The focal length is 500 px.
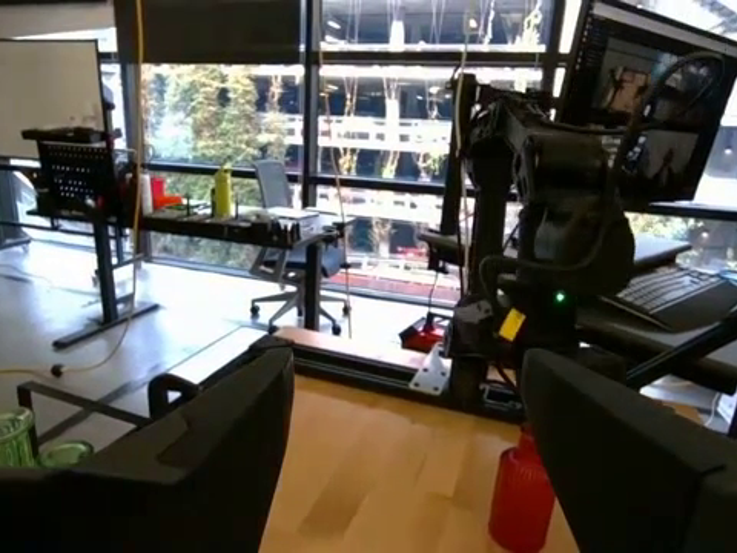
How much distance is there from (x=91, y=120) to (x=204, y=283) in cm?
132.1

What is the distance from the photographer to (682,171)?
1.18 metres

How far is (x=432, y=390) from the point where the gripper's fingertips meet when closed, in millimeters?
675

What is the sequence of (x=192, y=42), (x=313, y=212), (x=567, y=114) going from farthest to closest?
(x=192, y=42)
(x=313, y=212)
(x=567, y=114)

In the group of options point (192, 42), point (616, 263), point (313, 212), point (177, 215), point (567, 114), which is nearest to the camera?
point (616, 263)

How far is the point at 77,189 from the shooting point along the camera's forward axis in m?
2.20

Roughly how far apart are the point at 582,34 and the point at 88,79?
3383 mm

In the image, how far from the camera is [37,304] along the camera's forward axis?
3014 mm

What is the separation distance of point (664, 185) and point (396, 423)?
0.90m

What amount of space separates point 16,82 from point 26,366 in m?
2.23

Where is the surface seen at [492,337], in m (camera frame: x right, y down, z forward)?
(0.113, 0.056, 0.457)

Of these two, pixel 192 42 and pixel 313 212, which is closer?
pixel 313 212

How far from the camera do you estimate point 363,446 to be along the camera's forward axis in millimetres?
652

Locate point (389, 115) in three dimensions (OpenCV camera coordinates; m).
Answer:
(0.134, -1.051, 3.275)

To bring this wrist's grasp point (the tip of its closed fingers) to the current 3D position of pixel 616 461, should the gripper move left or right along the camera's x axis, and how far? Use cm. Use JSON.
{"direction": "right", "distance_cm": 2.8}

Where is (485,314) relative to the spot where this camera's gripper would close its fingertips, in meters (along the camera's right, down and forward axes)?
(0.100, 0.015, 0.351)

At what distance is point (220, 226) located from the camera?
2.14m

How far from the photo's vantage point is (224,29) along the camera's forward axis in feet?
10.98

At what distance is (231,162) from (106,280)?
1312 mm

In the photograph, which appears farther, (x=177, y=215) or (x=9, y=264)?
(x=9, y=264)

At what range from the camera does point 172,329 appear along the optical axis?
112.50 inches

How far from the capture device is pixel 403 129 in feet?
10.75

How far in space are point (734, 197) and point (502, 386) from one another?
3.03 metres

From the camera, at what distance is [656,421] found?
7.2 centimetres

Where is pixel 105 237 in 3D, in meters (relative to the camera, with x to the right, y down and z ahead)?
(-1.398, -0.207, 2.607)

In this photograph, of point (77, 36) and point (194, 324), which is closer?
point (194, 324)

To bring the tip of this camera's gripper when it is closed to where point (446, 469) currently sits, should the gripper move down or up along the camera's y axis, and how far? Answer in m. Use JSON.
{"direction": "down", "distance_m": 0.220}
